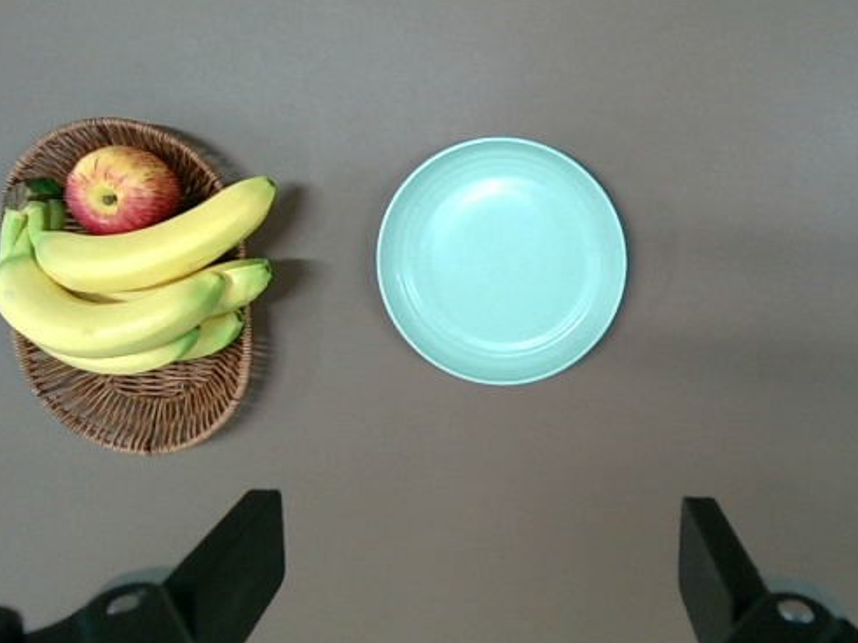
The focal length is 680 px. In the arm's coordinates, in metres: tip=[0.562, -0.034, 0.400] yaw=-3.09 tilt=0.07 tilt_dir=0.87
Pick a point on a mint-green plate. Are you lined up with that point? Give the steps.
Mint-green plate: pixel (502, 257)
Going straight down, the gripper lands at: (534, 287)
Gap right in the picture ~ -0.027 m
Gap up in the picture ~ 0.024 m
Picture right, in the arm's axes = (cos(yaw), sin(yaw)) = (cos(-3.09), sin(-3.09)) = (-0.999, -0.052)
Picture up, in the arm's axes = (-sin(yaw), cos(yaw)) = (0.052, -0.999)
Move = gap right * picture right + gap up * picture up = -0.027 * (-0.999, -0.052) + 0.024 * (0.052, -0.999) = (0.028, -0.023) m
New position = tip + move = (0.562, -0.034) + (0.028, -0.023) = (0.590, -0.057) m
Distance to move = sqrt(0.028**2 + (-0.023)**2) = 0.036 m
Lined up (within 0.02 m)? 0.036 >= 0.02, so no
